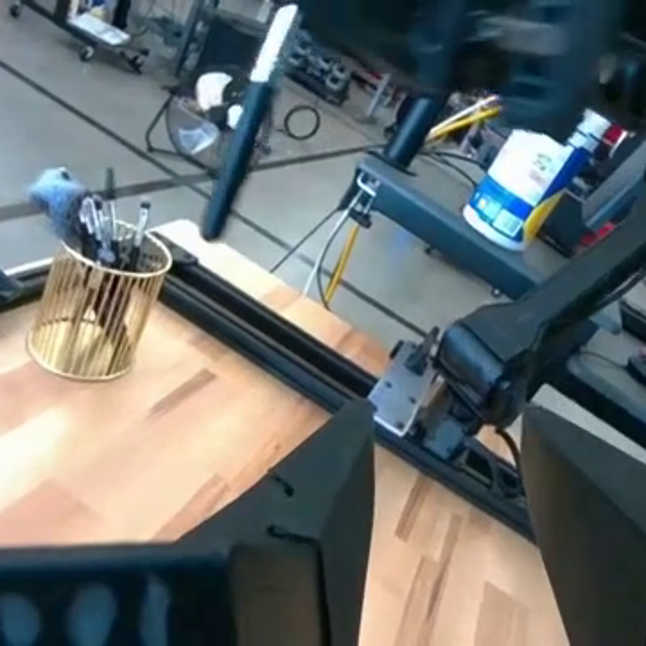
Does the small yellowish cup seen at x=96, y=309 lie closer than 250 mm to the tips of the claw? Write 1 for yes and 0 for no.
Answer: 0
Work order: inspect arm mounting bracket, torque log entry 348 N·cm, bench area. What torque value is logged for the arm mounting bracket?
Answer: The logged torque is 348 N·cm.
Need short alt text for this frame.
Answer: Wrist-camera view of a robot workbench in a workshop
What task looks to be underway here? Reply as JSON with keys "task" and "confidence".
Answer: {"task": "robot gripper working over a tabletop, possibly handling items around a brush holder", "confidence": "low"}
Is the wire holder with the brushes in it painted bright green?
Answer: No, the wire holder is gold-coloured.
